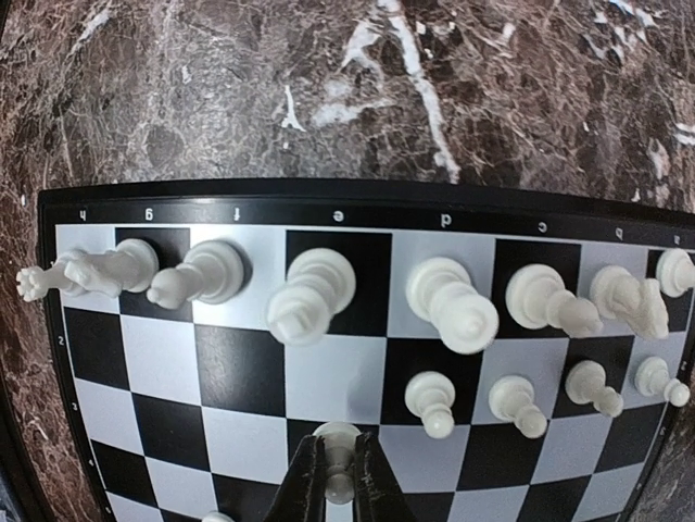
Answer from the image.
I'd like the distance from the camera to point 212,423.

The distance from the camera to point 212,423 is 12.1 centimeters.

Is point 59,445 at a shallower depth than point 379,244? Reply YES or NO.

NO

More than 20 centimeters between the camera and point 270,59? Reply YES or NO.

NO

